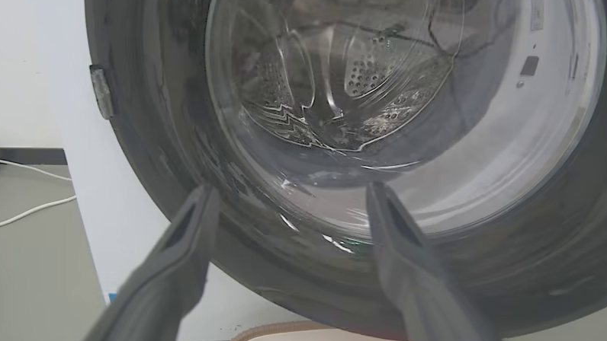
Find which of pixel (233, 74) and pixel (17, 254) lies farther from the camera. Answer: Pixel (17, 254)
Camera distance of pixel (484, 29)? Measure in cm. Answer: ~39.8 cm
Along the viewing direction, how far away is pixel (441, 122)? Measure in cm. Answer: ~45.3 cm
Which is more close to camera, pixel (300, 70) or pixel (202, 12)? Answer: Pixel (202, 12)
Pixel (389, 58) is how far from the camera? Measure in cm. Answer: ~41.9 cm
